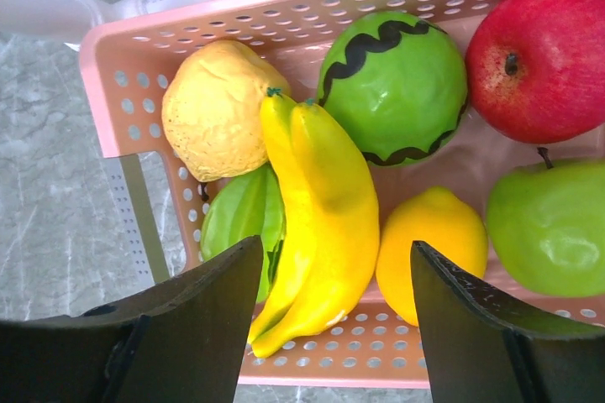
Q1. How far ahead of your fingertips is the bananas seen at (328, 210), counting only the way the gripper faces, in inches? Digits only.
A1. 1.4

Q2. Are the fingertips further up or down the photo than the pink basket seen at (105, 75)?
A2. down

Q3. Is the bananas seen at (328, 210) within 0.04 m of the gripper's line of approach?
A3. yes

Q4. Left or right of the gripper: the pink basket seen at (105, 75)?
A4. left

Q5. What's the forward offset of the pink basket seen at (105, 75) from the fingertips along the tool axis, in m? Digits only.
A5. 0.090

